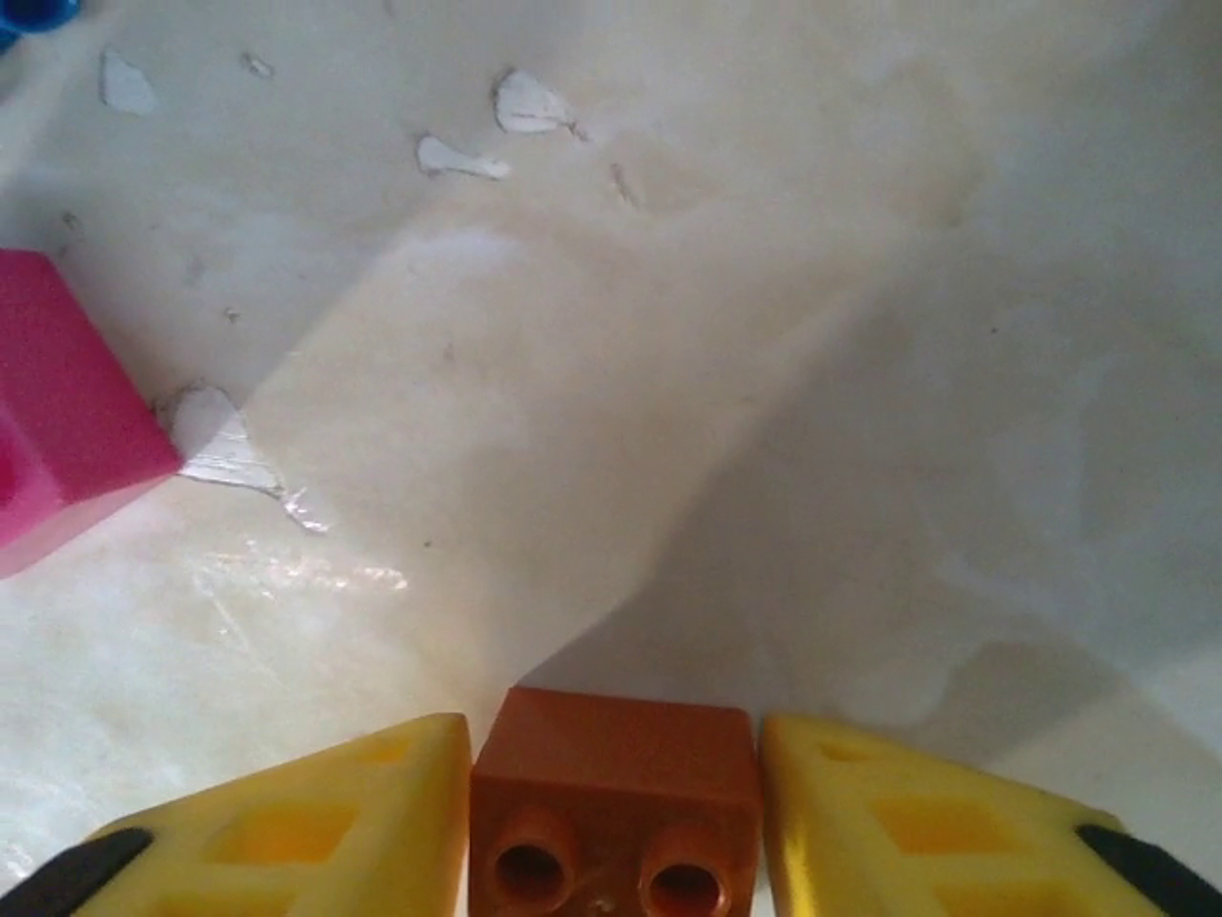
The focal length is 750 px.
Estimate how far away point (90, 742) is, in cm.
10.3
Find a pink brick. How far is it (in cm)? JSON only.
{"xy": [60, 411], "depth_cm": 8.2}
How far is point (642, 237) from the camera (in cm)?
8.2
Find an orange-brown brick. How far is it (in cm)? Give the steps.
Pixel: (608, 763)
Edge pixels: (470, 800), (762, 807)
Size in the image = sqrt((762 - 470)^2 + (807 - 800)^2) = 292 px
Actual size ≈ 3.1 cm
Distance from the camera = focal length * actual size / size in the image = 750 * 3.1 / 292 = 8.0 cm
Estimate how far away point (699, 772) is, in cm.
8.1
